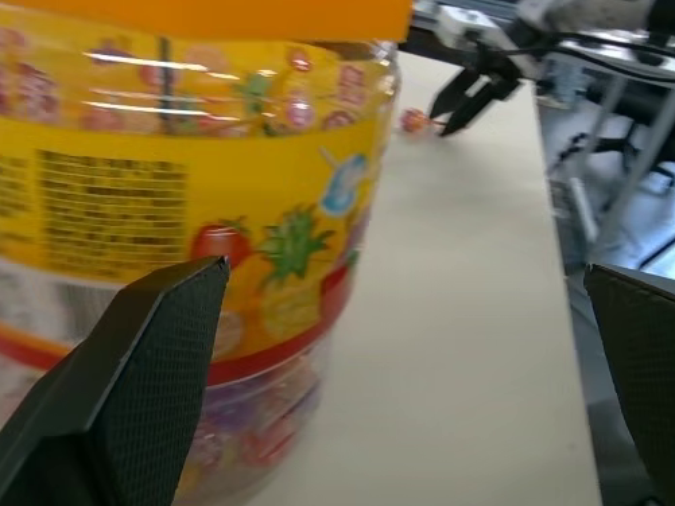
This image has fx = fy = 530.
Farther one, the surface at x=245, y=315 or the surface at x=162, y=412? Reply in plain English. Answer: I think the surface at x=245, y=315.
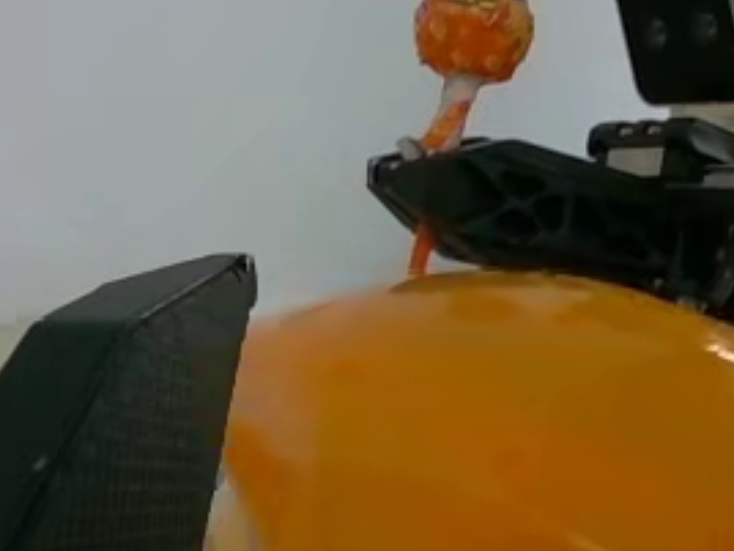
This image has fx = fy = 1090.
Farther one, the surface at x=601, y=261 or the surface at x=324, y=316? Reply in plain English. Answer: I think the surface at x=601, y=261.
